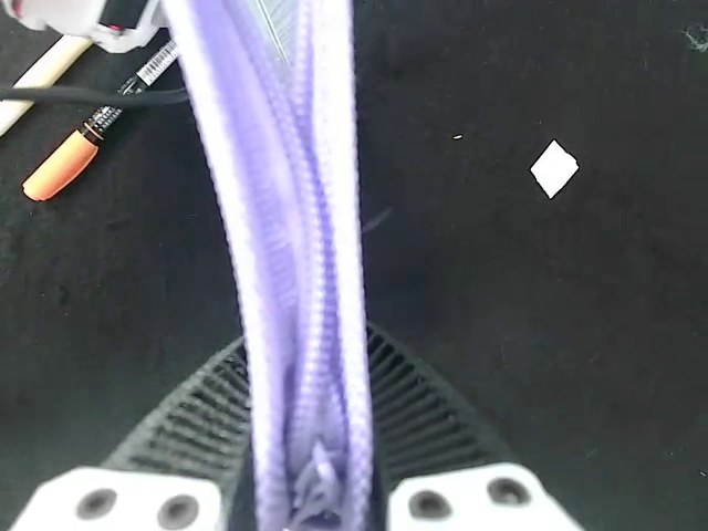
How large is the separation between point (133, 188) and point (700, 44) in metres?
0.314

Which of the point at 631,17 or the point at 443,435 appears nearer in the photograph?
the point at 443,435

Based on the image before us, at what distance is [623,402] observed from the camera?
0.936 ft

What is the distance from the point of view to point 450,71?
266mm

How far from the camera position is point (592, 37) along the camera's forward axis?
0.269 meters

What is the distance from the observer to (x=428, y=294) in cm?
27.5

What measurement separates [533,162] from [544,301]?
7.7cm

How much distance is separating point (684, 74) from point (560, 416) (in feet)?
0.655

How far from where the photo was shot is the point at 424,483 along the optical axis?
0.258 feet

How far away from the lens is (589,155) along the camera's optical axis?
274mm

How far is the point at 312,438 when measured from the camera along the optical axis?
0.335 feet

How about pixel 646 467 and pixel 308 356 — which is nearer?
pixel 308 356

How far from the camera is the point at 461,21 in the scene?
26.5cm

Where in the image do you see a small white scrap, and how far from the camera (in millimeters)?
(553, 169), 273 millimeters

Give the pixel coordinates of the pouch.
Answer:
(261,221)

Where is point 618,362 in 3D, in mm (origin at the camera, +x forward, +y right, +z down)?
(283, 152, 57)

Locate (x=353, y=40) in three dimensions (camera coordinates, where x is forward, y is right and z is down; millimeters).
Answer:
(263, 3, -115)

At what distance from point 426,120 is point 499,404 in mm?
162

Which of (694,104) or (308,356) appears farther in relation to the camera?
(694,104)
